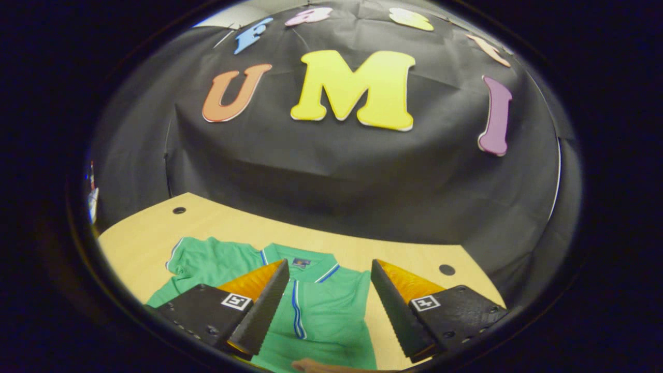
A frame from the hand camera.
Q: Tell me the distance from the viewpoint to the button placket at (x=296, y=305). Use centimeters. Return JSON.
A: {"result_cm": 21.1}
Q: which is deeper point (x=263, y=229) or point (x=267, y=266)
Return JSON.
A: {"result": "point (x=263, y=229)"}
Q: How much distance lies between the button placket at (x=296, y=305) and point (x=263, y=229), point to point, in centimeters? Return JSON.
A: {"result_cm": 29.2}
Q: How far away from the viewer does point (x=370, y=99) sit, in centimeters? Return JSON.
A: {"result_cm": 36.1}
Q: What is the depth value of point (x=433, y=238), in centimeters? Return JSON.
A: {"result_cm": 46.3}
Q: Depth estimate for point (x=266, y=239), please. Use centimeters. Return JSON.
A: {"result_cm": 40.3}
